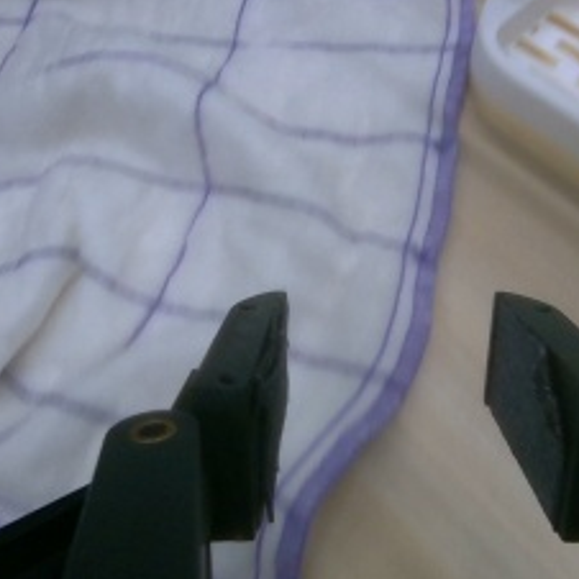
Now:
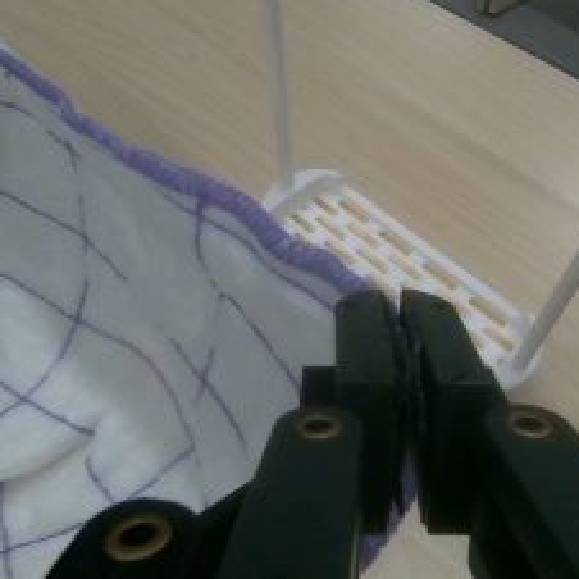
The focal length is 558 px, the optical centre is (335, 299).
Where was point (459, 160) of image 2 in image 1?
out of view
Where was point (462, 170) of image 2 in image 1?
out of view
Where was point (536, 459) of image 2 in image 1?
on the gripper
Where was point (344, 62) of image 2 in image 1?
out of view
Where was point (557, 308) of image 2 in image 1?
out of view
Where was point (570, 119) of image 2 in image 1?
out of view
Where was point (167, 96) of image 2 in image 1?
out of view
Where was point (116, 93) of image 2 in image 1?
out of view
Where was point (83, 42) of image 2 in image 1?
out of view
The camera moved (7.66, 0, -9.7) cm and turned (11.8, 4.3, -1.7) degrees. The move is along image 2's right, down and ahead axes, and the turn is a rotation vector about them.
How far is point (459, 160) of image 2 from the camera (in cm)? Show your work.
In image 1: out of view, so can't triangulate
Depth by eye: about 36.7 cm
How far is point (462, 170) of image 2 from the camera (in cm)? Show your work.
In image 1: out of view, so can't triangulate
Depth by eye: about 36.2 cm
